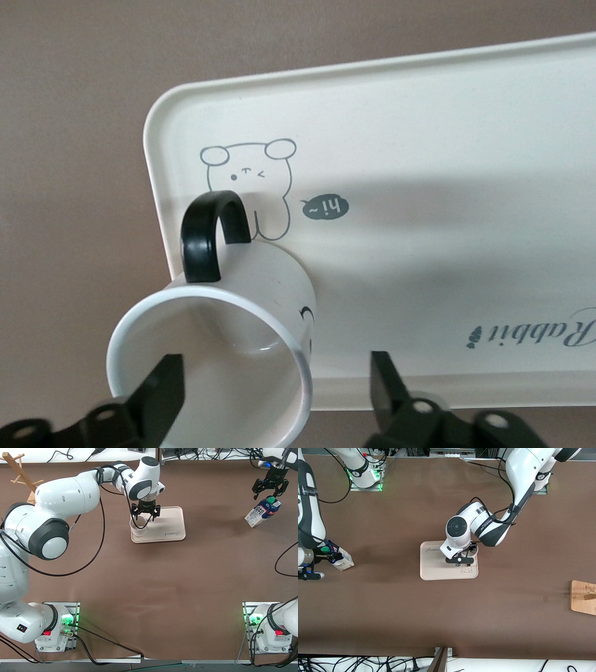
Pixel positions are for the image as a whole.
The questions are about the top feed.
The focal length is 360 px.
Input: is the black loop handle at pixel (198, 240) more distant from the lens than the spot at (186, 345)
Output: nope
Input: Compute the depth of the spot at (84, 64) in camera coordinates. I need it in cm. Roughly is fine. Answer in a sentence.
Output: From where the picture was taken, the spot at (84, 64) is about 22 centimetres away.
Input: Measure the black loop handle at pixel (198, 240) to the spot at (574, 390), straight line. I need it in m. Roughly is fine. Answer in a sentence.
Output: Between the black loop handle at pixel (198, 240) and the spot at (574, 390), the distance is 0.26 metres.
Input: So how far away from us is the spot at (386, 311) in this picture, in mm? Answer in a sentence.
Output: The estimated depth of the spot at (386, 311) from the camera is 238 millimetres.
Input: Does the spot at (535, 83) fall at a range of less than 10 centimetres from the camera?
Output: nope
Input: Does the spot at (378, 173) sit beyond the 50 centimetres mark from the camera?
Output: nope
